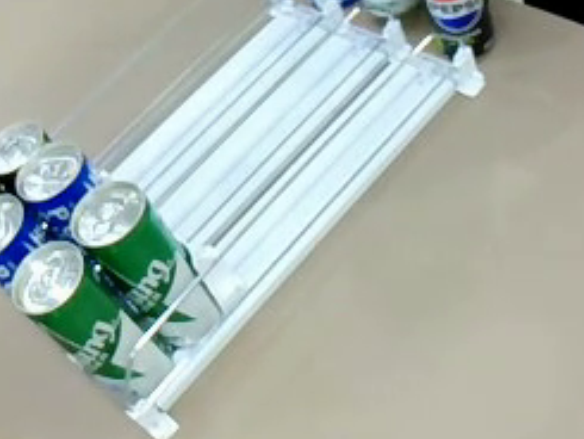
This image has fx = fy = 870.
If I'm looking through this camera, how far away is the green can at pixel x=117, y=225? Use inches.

20.4 in.

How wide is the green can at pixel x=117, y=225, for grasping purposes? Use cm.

4.9 cm.

